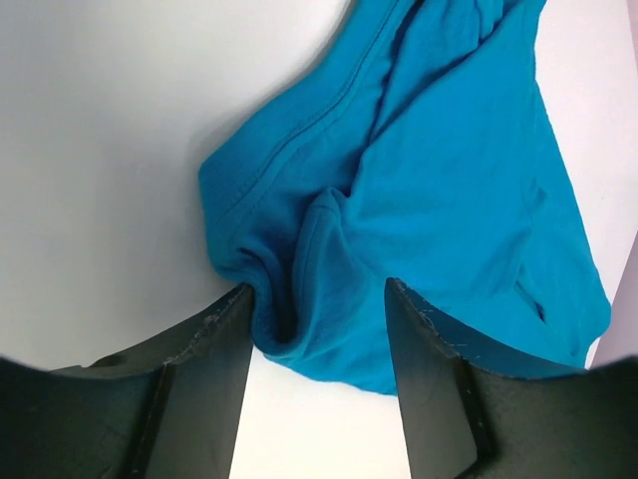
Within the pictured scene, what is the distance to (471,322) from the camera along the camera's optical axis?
0.266 metres

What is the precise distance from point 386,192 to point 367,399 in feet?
0.392

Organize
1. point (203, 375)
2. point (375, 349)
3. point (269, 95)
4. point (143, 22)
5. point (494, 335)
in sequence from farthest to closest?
1. point (494, 335)
2. point (375, 349)
3. point (269, 95)
4. point (143, 22)
5. point (203, 375)

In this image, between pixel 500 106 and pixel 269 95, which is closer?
pixel 269 95

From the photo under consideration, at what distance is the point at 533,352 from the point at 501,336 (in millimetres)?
94

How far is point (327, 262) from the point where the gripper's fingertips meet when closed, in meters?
0.010

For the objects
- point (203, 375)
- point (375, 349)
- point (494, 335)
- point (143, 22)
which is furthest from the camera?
point (494, 335)

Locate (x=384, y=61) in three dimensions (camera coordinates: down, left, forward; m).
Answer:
(-0.074, -0.027, 0.165)

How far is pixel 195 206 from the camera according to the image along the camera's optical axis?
0.127 metres

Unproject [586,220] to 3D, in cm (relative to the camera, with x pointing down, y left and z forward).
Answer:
(-1.9, -30.5, 44.3)

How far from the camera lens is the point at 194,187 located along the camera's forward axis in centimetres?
12.6

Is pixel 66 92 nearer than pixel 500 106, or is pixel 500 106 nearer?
pixel 66 92

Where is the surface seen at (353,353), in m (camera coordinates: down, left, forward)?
(0.055, -0.015, 0.181)

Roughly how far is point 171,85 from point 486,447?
0.119 metres

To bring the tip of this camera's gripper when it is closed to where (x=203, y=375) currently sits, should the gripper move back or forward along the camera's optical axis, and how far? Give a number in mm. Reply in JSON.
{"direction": "back", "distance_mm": 63}

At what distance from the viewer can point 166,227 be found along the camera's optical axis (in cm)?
12.3

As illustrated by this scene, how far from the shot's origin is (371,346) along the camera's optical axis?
0.614 feet

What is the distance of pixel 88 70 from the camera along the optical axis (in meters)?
0.101

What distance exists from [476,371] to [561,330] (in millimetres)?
443

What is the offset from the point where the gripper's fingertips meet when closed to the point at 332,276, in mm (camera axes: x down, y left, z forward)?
(-2, -6, 6)

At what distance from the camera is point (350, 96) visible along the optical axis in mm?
154

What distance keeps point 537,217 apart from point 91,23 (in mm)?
315

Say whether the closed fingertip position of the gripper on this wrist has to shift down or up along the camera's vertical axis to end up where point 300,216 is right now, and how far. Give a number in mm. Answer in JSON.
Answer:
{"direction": "up", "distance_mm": 26}

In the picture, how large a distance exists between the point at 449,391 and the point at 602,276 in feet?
2.039

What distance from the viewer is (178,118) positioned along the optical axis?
0.119 m

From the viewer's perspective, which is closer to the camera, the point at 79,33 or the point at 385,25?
the point at 79,33

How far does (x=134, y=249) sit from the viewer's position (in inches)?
4.63
